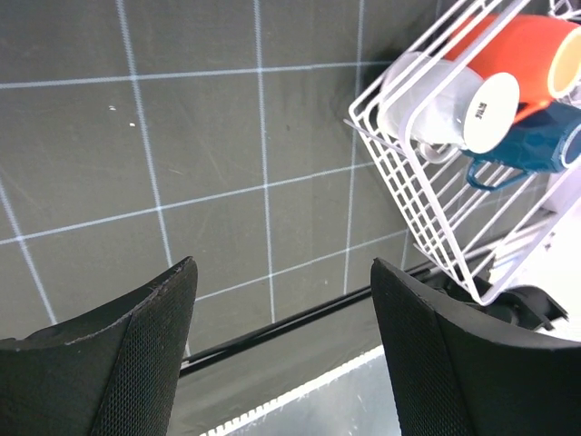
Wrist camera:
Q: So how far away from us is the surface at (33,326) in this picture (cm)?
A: 30.1 cm
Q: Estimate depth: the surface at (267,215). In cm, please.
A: 37.5 cm
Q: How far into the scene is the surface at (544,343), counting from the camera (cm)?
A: 5.9 cm
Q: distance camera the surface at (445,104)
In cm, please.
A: 29.6 cm
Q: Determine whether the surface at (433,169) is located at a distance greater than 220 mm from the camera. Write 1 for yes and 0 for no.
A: 1
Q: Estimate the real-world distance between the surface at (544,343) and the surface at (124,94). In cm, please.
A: 29.4 cm
